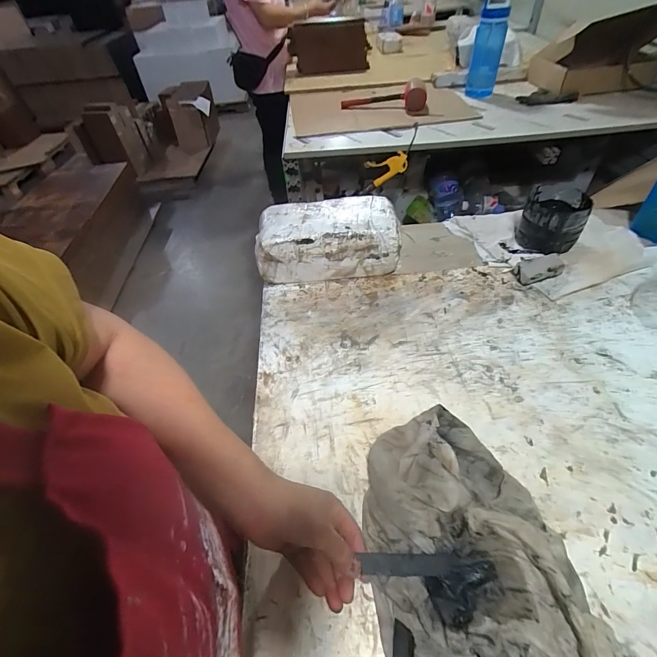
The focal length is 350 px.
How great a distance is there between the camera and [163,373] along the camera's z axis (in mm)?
322

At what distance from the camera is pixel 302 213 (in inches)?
24.18

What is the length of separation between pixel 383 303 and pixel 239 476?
381 millimetres

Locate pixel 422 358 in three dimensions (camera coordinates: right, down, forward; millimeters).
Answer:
(137, 43, 516)

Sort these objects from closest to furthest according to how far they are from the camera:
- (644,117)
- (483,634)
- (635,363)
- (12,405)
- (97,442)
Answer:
(12,405), (97,442), (483,634), (635,363), (644,117)

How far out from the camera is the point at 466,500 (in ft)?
1.16

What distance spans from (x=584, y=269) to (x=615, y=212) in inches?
10.92

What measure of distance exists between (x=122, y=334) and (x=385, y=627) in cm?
34.5

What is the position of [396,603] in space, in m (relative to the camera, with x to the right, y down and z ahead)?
(0.061, 0.247, 0.316)

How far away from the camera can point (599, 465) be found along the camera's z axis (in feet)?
1.32

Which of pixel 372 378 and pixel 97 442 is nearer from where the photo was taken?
pixel 97 442

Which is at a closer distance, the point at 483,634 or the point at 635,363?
the point at 483,634

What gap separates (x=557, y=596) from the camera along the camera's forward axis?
0.976 ft

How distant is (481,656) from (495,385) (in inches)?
11.37

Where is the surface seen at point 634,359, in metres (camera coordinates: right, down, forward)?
(0.428, 0.044, 0.492)

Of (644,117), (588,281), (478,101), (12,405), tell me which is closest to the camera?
(12,405)

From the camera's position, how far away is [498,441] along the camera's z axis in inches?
16.77

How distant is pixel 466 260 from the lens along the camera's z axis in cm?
66.3

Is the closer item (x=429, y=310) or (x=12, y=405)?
(x=12, y=405)

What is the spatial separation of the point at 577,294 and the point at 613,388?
183mm

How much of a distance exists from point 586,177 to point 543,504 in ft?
5.60

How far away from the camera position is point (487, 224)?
28.35 inches

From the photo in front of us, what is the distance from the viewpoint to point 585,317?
0.55 metres
